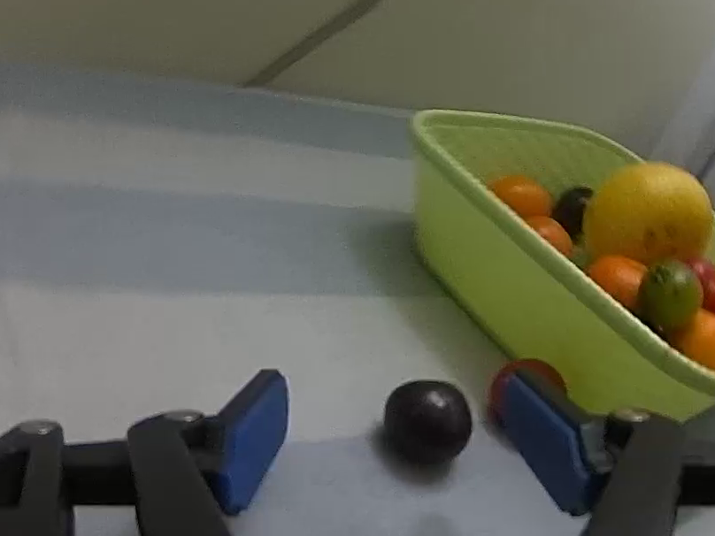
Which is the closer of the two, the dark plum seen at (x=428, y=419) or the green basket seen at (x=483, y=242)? dark plum
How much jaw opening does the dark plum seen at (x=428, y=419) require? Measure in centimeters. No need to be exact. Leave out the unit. 3
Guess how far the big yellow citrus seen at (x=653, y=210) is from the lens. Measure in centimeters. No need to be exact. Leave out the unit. 29
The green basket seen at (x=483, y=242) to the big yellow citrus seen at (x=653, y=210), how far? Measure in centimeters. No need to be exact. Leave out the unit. 10
